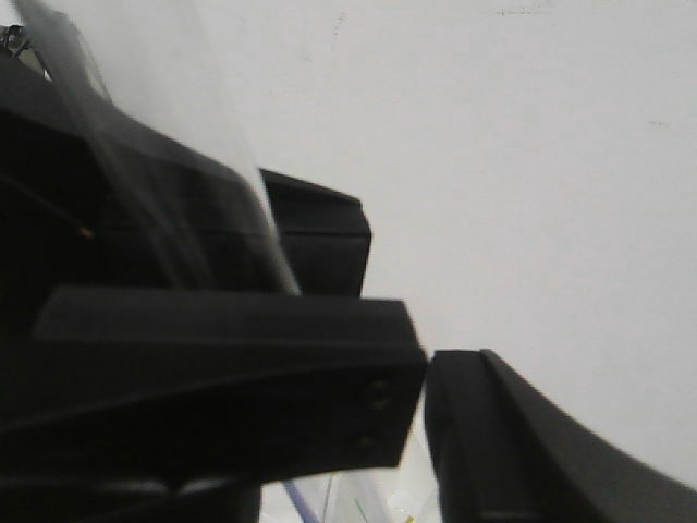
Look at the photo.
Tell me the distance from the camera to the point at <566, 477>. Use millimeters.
70
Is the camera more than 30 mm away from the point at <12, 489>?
Yes
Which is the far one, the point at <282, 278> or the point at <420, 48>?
point at <420, 48>
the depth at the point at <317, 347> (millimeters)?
85
